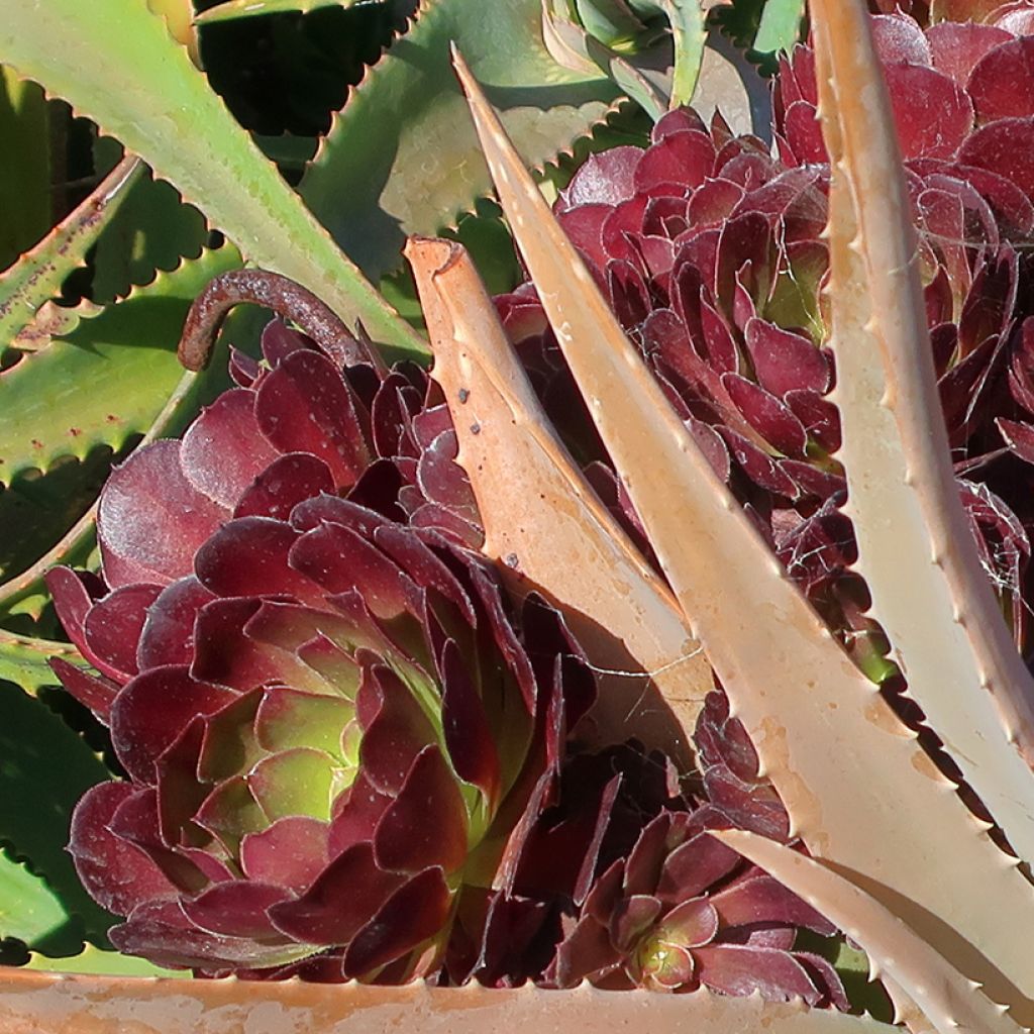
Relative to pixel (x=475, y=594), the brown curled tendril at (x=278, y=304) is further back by 87 mm.
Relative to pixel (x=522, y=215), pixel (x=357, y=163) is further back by 236 mm.
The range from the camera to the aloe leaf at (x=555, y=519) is 502 mm.
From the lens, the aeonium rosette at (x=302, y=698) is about 515 mm away.
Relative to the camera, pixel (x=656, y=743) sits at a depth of 512 mm.
